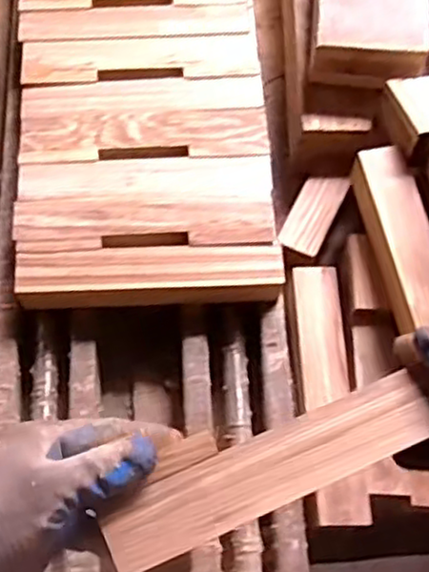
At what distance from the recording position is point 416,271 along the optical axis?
64.8cm

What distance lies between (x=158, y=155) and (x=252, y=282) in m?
0.166

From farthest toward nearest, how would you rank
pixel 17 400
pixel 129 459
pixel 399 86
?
pixel 399 86 → pixel 17 400 → pixel 129 459

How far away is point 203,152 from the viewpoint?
2.300 feet

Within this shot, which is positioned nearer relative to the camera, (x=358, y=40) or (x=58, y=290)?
(x=58, y=290)

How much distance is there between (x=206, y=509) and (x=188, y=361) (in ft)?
0.886

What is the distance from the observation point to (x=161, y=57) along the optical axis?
755 mm

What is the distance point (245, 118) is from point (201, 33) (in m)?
0.126

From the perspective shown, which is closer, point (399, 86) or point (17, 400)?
point (17, 400)

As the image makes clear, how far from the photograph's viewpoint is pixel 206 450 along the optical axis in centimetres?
40.2

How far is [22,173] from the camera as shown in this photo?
68.2 centimetres

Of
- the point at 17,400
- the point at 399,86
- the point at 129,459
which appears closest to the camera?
the point at 129,459

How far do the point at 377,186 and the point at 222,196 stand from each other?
0.147m

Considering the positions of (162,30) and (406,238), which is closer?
(406,238)

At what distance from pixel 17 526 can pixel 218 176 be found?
0.436 m

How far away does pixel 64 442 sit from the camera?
0.394 metres

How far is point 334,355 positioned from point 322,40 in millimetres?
312

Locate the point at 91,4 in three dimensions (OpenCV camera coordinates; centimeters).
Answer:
(-13.8, -31.2, 77.7)

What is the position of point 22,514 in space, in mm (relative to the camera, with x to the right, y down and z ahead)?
(-99, 118, 339)

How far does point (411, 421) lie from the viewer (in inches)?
16.32

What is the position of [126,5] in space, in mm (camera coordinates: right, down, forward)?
(-101, -311, 782)

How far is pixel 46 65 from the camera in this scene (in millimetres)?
742

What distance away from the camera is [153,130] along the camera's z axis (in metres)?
0.710
